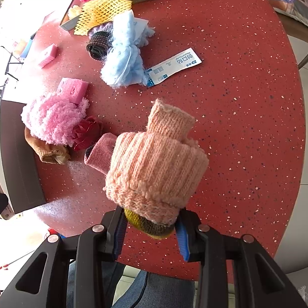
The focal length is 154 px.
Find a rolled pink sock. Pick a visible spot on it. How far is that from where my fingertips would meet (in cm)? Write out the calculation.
Where the fingertips would meet: at (151, 203), depth ≈ 12.9 cm
Rolled pink sock: at (156, 170), depth ≈ 7.7 cm
Ahead = object depth - fingertip depth = 7.7 - 12.9 = -5.2 cm
Right of the fingertips ≈ 0.2 cm
Down from the fingertips ≈ -3.2 cm
Distance = sqrt(ahead^2 + right^2 + down^2) = sqrt((-5.2)^2 + 0.2^2 + (-3.2)^2) = 6.1 cm
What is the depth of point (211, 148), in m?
0.19
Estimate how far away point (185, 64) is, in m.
0.18
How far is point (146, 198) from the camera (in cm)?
7.8
